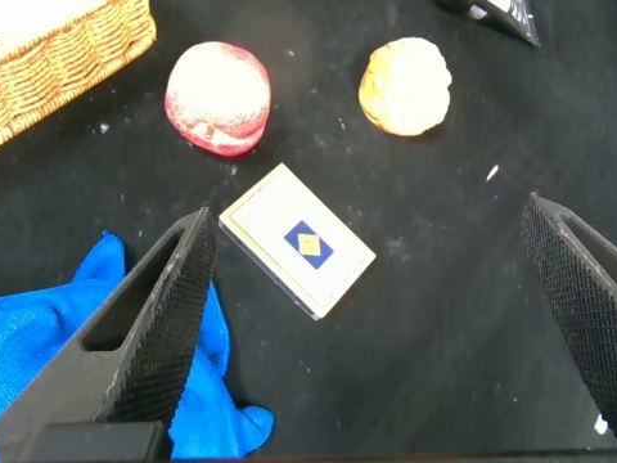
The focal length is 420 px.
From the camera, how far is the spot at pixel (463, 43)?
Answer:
41.2 centimetres
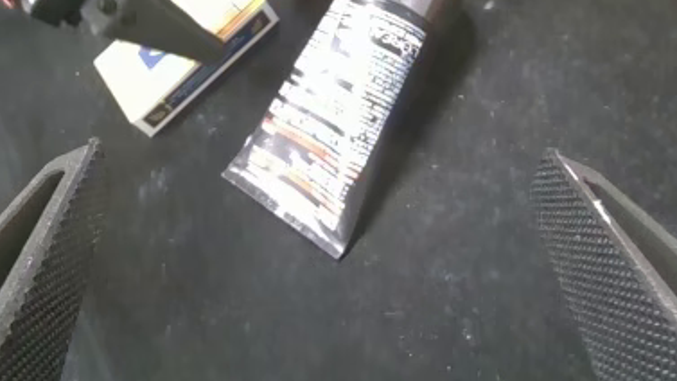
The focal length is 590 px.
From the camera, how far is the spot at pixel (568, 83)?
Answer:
24.2 centimetres
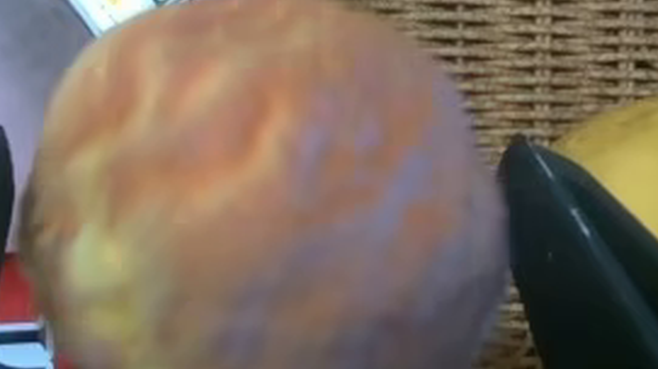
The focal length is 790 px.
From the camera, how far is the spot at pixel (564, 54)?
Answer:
25.6 centimetres
